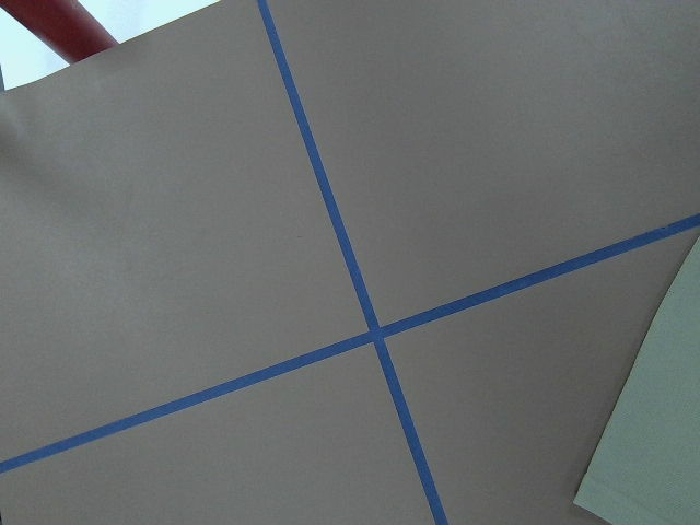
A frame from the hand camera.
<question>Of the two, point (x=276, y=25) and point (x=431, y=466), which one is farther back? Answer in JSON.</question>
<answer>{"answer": "point (x=276, y=25)"}</answer>
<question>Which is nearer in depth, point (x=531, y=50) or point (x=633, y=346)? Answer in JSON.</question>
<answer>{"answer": "point (x=633, y=346)"}</answer>
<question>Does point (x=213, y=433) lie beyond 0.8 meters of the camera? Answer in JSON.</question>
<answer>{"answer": false}</answer>
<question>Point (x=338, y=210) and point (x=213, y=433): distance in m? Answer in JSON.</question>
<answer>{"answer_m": 0.237}</answer>
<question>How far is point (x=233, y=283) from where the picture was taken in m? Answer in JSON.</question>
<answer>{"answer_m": 0.491}</answer>
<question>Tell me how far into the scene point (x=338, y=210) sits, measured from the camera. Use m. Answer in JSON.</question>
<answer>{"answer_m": 0.489}</answer>
